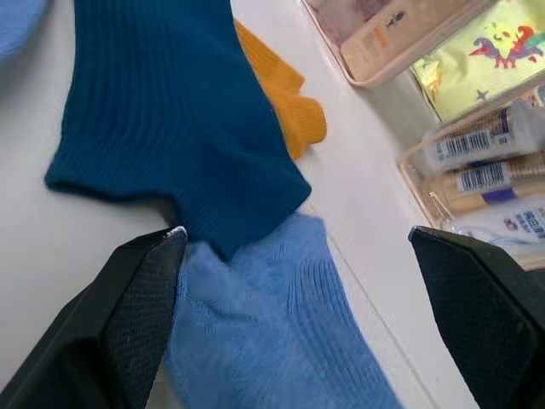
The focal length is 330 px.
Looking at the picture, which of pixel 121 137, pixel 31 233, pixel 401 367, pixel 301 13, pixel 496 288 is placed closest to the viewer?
pixel 496 288

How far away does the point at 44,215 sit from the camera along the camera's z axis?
0.293 feet

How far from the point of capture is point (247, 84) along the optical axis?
15.8 cm

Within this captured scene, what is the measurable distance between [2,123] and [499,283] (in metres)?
0.13

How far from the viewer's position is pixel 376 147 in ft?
0.85

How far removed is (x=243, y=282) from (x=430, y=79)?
1.365 feet

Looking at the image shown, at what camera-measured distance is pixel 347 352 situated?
136mm

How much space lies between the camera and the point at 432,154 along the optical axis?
0.830 ft

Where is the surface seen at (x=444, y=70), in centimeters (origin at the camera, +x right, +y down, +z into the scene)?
(21.5, -16.9, 41.4)

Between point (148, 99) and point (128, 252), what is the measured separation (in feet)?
0.23

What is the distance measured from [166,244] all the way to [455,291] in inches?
2.81

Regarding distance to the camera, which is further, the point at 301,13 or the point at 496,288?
the point at 301,13

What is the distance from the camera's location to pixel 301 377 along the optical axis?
0.377 ft

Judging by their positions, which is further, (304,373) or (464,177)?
(464,177)

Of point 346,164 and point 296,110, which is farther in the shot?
point 346,164

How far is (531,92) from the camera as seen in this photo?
207 millimetres

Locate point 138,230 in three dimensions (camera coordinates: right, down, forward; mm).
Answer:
(-42, 8, 103)

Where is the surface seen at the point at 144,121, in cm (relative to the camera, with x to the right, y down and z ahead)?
(-4.6, -2.9, 11.6)

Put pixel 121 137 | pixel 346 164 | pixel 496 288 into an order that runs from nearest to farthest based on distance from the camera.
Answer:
pixel 496 288
pixel 121 137
pixel 346 164

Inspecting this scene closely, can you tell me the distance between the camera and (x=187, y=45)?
0.474 feet

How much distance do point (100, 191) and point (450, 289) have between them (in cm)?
10.1

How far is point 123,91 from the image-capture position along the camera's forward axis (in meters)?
0.12

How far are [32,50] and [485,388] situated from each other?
5.96 inches
